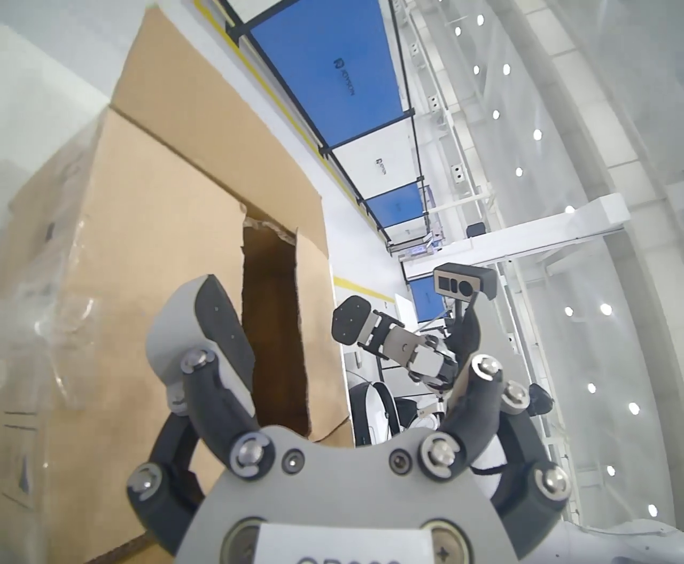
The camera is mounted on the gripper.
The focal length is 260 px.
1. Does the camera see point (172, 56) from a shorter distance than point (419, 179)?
yes
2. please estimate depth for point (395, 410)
2.20 m
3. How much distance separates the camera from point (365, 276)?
3.85 m
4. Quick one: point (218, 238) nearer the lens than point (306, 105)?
yes
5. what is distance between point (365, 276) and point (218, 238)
3.66 m
